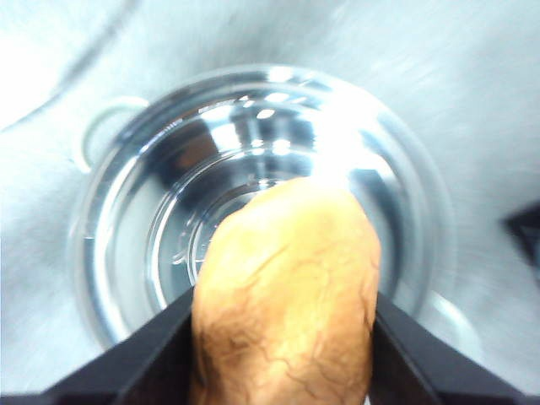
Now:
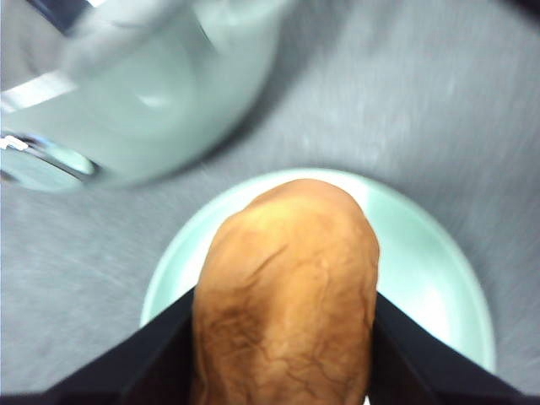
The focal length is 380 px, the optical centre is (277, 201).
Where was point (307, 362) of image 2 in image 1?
moved
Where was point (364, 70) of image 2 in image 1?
hidden
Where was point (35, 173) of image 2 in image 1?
out of view
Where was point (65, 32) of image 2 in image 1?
hidden
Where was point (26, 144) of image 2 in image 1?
out of view
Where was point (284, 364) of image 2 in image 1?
moved
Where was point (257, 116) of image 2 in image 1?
hidden
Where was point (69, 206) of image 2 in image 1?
hidden
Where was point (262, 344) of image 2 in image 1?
moved
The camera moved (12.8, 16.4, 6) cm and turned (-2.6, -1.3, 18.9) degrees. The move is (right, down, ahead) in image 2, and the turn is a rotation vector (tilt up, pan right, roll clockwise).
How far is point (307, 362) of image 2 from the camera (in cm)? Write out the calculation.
Same point in image 1: it moved, so can't triangulate
Depth by eye ≈ 8.2 cm
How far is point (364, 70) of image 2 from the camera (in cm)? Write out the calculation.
Same point in image 1: hidden, so can't triangulate
Depth by eye ≈ 28.3 cm
